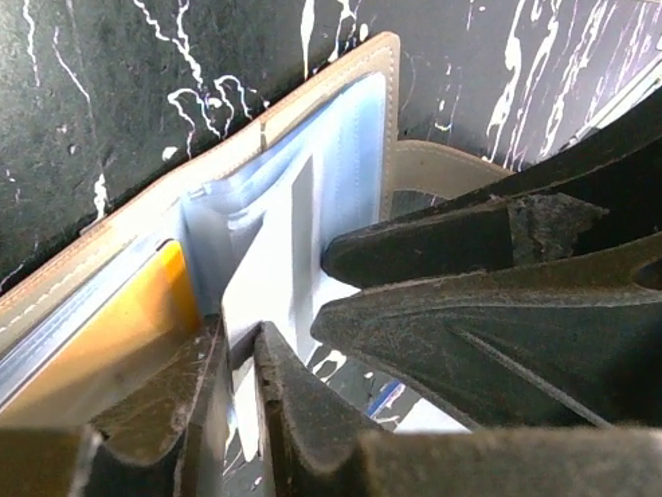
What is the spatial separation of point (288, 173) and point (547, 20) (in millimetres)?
201

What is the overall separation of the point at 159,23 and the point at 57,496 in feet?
0.309

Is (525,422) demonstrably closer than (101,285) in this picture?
No

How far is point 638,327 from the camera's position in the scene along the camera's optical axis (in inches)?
5.50

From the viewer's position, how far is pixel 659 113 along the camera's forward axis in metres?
0.160

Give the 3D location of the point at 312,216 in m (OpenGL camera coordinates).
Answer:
(-0.006, 0.009, -0.167)

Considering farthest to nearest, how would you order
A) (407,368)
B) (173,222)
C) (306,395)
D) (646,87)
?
(646,87), (407,368), (173,222), (306,395)

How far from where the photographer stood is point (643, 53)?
0.543m

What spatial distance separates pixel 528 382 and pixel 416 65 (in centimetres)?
10.6

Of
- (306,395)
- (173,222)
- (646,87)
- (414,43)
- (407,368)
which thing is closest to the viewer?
(306,395)

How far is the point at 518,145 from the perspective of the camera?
0.343m

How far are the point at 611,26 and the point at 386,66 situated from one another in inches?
11.51

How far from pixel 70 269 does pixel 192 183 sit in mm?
33

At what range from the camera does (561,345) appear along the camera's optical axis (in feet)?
0.482

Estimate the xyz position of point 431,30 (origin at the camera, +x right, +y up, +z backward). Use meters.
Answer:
(0.032, 0.071, -0.196)

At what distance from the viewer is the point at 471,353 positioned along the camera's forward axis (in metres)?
0.153

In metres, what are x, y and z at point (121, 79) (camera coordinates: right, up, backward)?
(-0.038, 0.031, -0.102)

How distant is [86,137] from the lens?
101 mm

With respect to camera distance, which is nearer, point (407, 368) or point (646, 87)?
point (407, 368)

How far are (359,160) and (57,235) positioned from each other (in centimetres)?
9.7

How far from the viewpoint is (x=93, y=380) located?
117 millimetres

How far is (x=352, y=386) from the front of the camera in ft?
0.943
